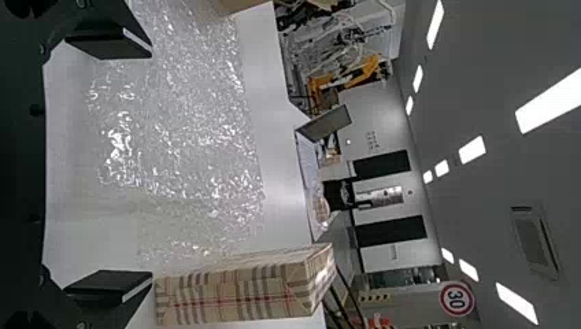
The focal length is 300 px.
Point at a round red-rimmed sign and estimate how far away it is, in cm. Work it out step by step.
Pixel: (456, 298)
Edge pixels: (446, 311), (468, 289)
Apparent size = √((468 - 446)² + (311 - 289)²) = 31 px
True size ≈ 43.2 cm
Distance from the camera = focal length × true size / apparent size = 300 × 43.2 / 31 = 418.1 cm
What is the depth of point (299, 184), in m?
0.674
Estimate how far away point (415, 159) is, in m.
6.449
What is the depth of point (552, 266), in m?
3.047
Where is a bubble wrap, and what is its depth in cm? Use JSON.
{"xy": [167, 107], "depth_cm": 24.8}
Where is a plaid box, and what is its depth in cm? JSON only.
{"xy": [269, 284], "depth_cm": 16.9}
